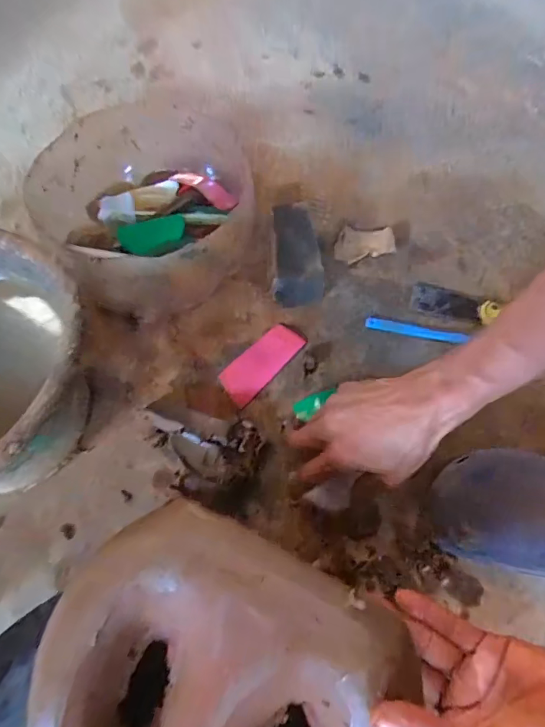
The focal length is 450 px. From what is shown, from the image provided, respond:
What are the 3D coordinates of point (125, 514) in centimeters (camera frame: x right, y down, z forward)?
(-14.6, 15.0, 44.8)

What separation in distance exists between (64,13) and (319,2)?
74.8cm

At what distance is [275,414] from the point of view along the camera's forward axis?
49.8 cm

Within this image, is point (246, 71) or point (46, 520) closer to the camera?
point (46, 520)

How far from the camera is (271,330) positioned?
1.760ft

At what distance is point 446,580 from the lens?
1.391 ft

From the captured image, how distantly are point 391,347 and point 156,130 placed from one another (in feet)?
1.300

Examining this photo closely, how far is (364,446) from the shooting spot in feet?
1.202

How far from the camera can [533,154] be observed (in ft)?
2.194

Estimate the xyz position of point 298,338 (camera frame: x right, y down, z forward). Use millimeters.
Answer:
(31, -30, 532)

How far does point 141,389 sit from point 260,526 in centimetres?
20.1

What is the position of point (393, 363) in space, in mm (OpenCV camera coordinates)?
(142, 0, 527)

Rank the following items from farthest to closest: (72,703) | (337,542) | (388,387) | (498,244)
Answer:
(498,244)
(337,542)
(388,387)
(72,703)

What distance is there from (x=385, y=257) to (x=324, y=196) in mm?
127

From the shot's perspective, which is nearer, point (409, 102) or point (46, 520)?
point (46, 520)

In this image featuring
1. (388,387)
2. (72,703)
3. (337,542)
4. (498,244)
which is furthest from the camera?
(498,244)

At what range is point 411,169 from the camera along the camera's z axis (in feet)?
2.141

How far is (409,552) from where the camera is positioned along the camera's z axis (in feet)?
1.418

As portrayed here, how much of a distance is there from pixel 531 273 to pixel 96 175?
1.862 ft

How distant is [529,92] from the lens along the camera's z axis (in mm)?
718

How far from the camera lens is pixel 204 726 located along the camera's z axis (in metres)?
0.256

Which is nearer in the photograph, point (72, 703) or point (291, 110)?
point (72, 703)

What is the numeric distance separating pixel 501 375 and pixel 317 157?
462 millimetres
